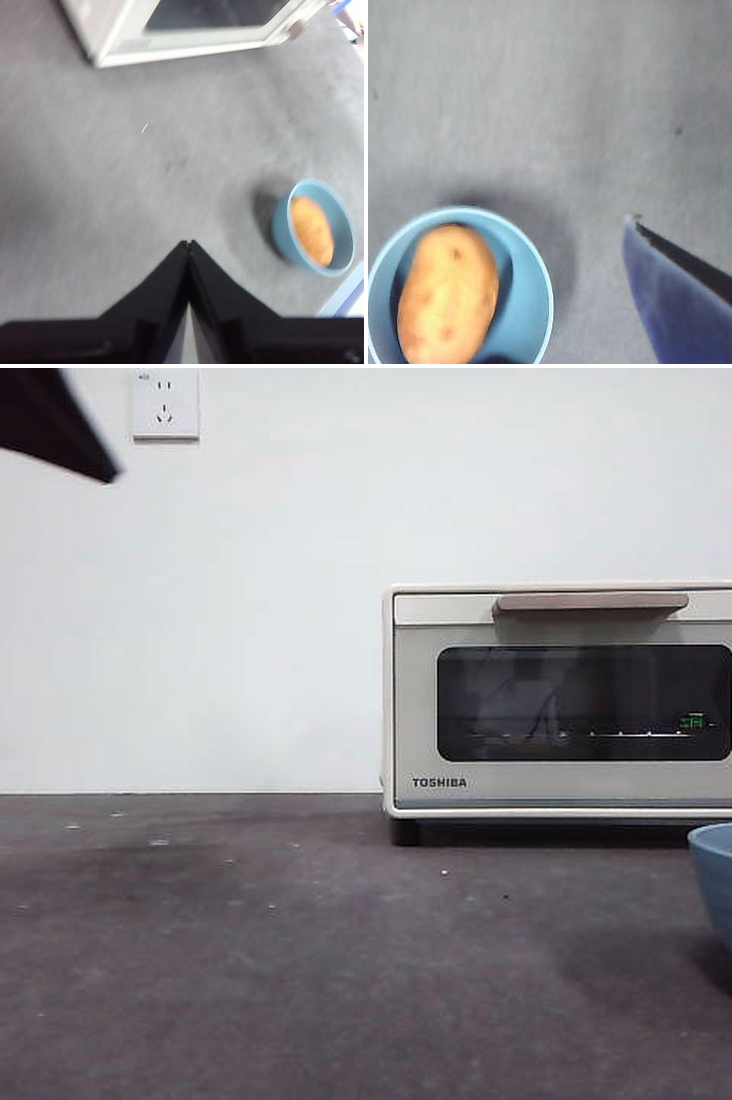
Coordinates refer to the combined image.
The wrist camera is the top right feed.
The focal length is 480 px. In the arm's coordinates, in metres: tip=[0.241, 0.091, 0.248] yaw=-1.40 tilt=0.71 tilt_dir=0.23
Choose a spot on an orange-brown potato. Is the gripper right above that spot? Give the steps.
Orange-brown potato: at (449, 297)
Going straight down, the gripper lands at: (504, 279)
Offset right in the picture ≈ -0.033 m
Offset up in the picture ≈ -0.014 m
Picture right, in the arm's axes = (cos(yaw), sin(yaw)) = (cos(-1.40), sin(-1.40)) = (0.170, -0.985)
Picture up, in the arm's axes = (-sin(yaw), cos(yaw)) = (0.985, 0.170)
Move = offset right * picture right + offset up * picture up = -0.033 * (0.170, -0.985) + (-0.014) * (0.985, 0.170) = (-0.019, 0.030) m
New position = tip + move = (0.241, 0.091) + (-0.019, 0.030) = (0.222, 0.121) m
Distance to move = sqrt((-0.019)^2 + 0.030^2) = 0.036 m
Lined up (within 0.02 m)? 0.036 >= 0.02, so no
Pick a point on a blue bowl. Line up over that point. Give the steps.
Blue bowl: at (529, 310)
Going straight down, the gripper lands at: (504, 279)
Offset right in the picture ≈ 0.016 m
Offset up in the picture ≈ -0.021 m
Picture right, in the arm's axes = (cos(yaw), sin(yaw)) = (cos(-1.40), sin(-1.40)) = (0.170, -0.985)
Picture up, in the arm's axes = (-sin(yaw), cos(yaw)) = (0.985, 0.170)
Move = offset right * picture right + offset up * picture up = 0.016 * (0.170, -0.985) + (-0.021) * (0.985, 0.170) = (-0.018, -0.019) m
New position = tip + move = (0.241, 0.091) + (-0.018, -0.019) = (0.223, 0.072) m
Distance to move = sqrt((-0.018)^2 + (-0.019)^2) = 0.026 m
Lined up to begin with (within 0.02 m)? 0.026 >= 0.02, so no
